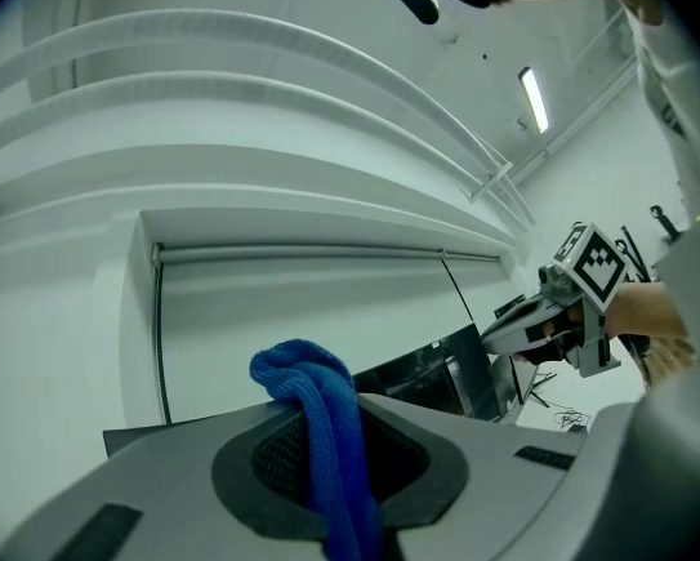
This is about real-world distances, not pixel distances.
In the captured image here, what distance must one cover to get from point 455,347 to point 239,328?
1175 mm

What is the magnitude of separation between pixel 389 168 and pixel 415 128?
311 millimetres

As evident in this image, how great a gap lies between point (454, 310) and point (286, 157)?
1.338 meters

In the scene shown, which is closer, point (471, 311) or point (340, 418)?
point (340, 418)

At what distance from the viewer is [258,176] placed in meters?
0.694

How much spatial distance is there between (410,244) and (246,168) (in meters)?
1.028

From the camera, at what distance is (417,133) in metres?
0.831

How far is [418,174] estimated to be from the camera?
49.87 inches

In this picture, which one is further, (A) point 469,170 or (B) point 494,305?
(B) point 494,305

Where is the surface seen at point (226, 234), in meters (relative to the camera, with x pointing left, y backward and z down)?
(0.470, -0.656, -0.186)

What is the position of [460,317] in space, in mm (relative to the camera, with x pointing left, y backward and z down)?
(-791, -1284, 254)

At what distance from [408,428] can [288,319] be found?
27.22 inches

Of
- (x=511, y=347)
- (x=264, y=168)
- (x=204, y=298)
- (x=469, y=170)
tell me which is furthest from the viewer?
(x=469, y=170)

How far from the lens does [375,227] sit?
0.982m

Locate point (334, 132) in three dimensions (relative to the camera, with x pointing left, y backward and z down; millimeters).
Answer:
(61, -818, -713)

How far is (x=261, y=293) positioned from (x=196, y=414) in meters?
0.473

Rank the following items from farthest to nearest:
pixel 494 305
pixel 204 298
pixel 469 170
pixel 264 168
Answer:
pixel 494 305 → pixel 469 170 → pixel 264 168 → pixel 204 298

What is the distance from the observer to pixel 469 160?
1061 millimetres

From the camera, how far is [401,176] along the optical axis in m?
1.127

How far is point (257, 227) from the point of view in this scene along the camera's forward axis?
2.286 ft

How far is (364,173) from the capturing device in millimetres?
916

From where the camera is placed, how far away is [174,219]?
1.623ft

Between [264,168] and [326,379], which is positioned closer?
[326,379]
